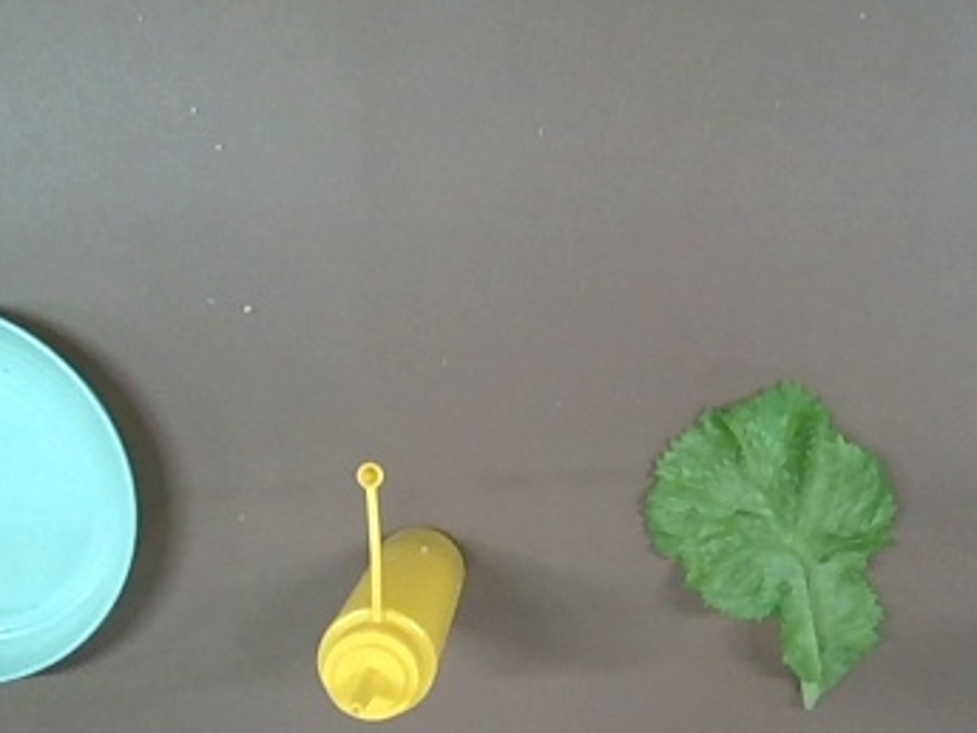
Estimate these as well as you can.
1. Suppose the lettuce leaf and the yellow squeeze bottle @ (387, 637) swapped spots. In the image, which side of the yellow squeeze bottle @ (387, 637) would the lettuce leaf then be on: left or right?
left
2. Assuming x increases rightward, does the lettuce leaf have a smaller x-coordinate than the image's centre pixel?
no
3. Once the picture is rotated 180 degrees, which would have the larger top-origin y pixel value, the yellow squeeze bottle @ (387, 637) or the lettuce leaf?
the lettuce leaf
